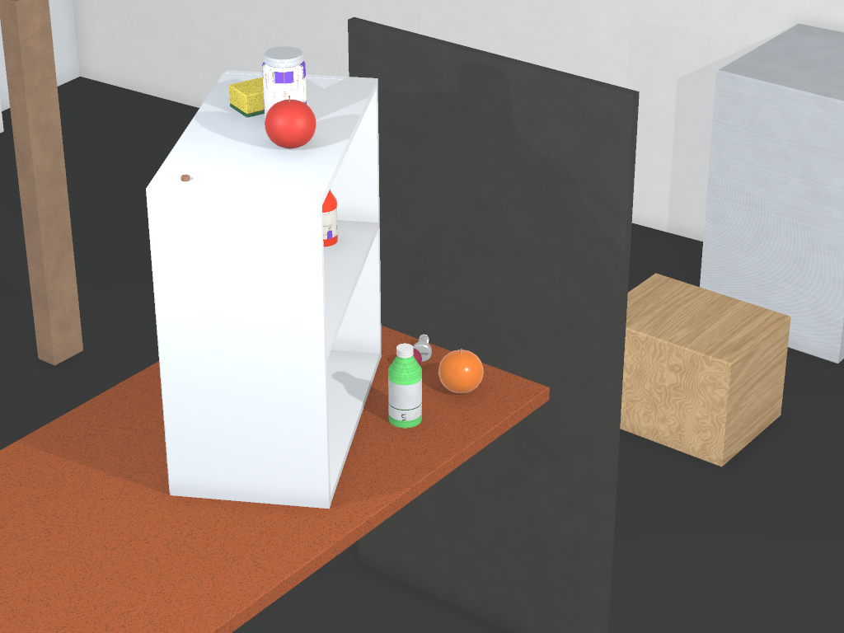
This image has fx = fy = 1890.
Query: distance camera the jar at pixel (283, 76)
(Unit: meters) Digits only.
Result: 3.13
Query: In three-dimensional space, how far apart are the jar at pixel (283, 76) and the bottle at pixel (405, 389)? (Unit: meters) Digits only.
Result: 0.62
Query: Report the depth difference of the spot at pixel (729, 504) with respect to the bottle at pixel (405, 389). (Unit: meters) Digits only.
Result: 1.28
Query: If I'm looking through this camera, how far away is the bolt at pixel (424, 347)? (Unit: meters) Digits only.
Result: 3.61
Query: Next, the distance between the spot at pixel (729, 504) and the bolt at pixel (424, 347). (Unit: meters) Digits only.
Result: 1.35
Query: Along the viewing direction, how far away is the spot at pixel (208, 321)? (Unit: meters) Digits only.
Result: 3.05
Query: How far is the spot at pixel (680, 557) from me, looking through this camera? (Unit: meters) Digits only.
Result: 4.47
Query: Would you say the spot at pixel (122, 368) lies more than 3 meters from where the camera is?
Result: Yes
